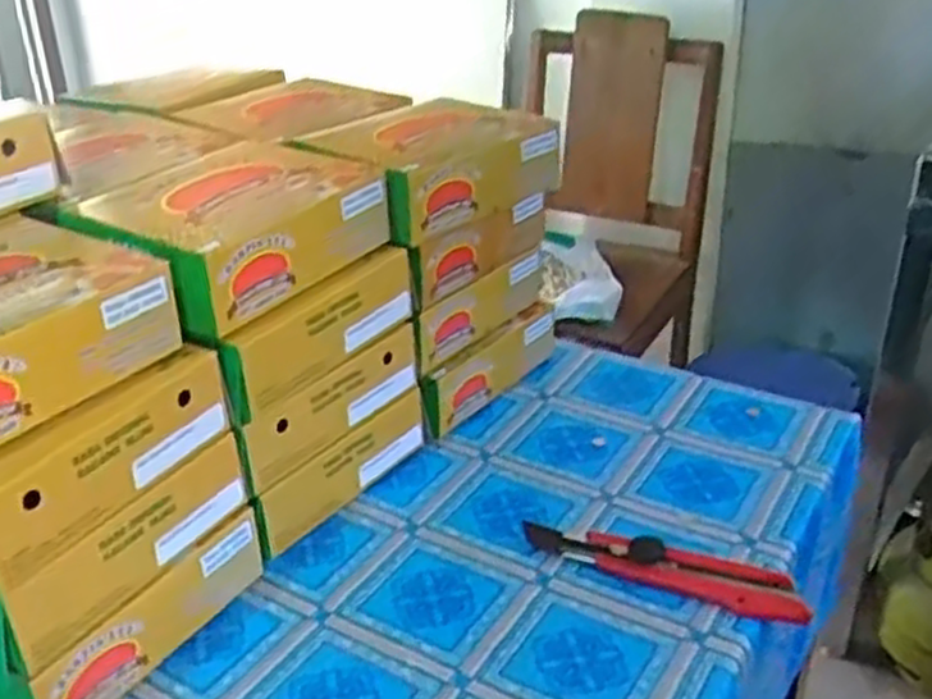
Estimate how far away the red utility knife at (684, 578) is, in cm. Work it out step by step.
Edge pixels: (522, 527), (810, 607)
Actual span across the line of sight ≈ 18.2 cm
Span in pixels = sqrt((810 - 522)^2 + (607 - 527)^2) = 299 px
Focal length ≈ 970 px
Depth = focal length * actual span / span in pixels = 970 * 18.2 / 299 = 59.0 cm
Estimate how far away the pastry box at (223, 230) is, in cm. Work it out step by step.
Edge pixels: (56, 215), (389, 238)
Actual span across the line of sight ≈ 20.9 cm
Span in pixels = sqrt((389 - 56)^2 + (238 - 215)^2) = 334 px
Depth = focal length * actual span / span in pixels = 970 * 20.9 / 334 = 60.7 cm
